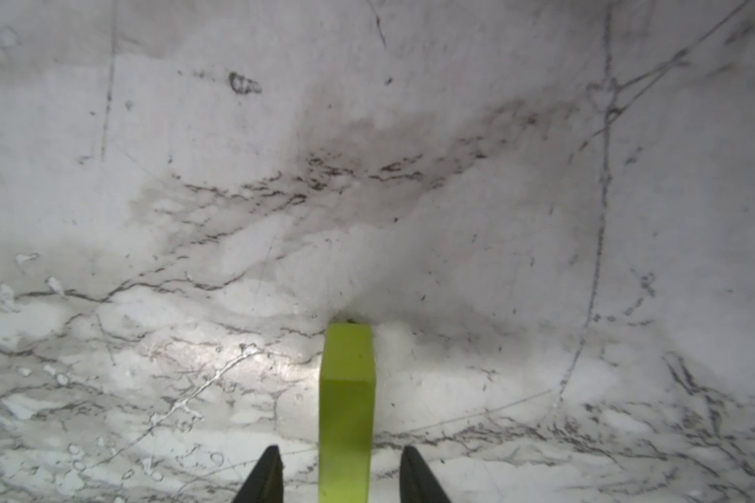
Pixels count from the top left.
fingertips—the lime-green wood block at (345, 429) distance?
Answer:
0.6in
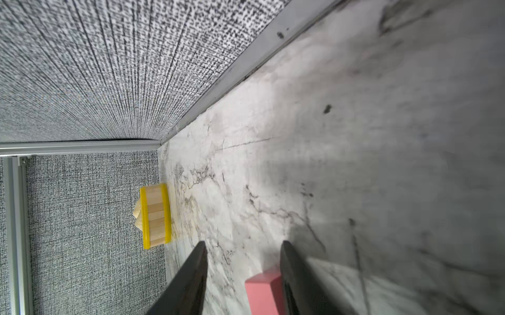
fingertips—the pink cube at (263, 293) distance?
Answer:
0.9in
